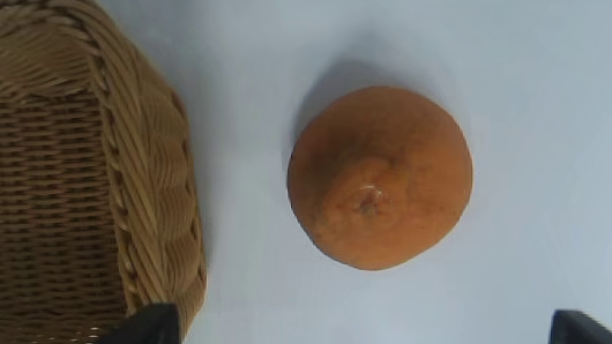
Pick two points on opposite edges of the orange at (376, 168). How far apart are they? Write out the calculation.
Real size: about 8.0 cm
Endpoints: (335, 101), (425, 250)
Size in the image = sqrt((425 - 335)^2 + (250 - 101)^2) = 174 px
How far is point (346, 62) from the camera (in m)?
0.292
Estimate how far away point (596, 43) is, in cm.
27.1
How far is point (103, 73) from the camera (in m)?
0.214
